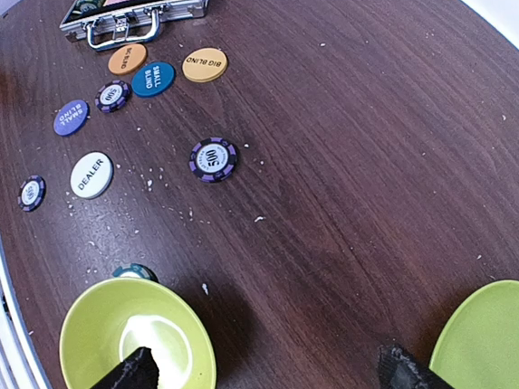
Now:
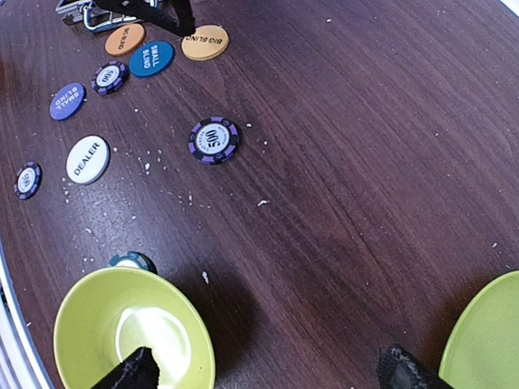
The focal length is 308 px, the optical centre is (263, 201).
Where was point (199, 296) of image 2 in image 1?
[199, 306]
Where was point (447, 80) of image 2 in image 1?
[434, 102]
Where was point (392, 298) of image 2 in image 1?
[381, 308]
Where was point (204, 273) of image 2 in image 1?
[204, 285]
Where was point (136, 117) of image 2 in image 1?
[138, 135]
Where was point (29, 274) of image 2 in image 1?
[32, 284]
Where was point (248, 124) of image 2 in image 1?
[246, 144]
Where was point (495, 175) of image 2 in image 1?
[480, 190]
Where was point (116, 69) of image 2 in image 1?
[119, 88]
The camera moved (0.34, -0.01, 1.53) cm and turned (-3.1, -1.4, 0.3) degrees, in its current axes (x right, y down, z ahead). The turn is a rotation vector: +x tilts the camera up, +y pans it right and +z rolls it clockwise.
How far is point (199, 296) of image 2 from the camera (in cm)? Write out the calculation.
Match in image 1: (199, 306)
Lens distortion: too large to triangulate
Estimated depth ≈ 21.1 cm
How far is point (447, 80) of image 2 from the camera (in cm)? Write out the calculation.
Match in image 1: (434, 102)
Lens distortion: too large to triangulate
Estimated depth ≈ 24.7 cm
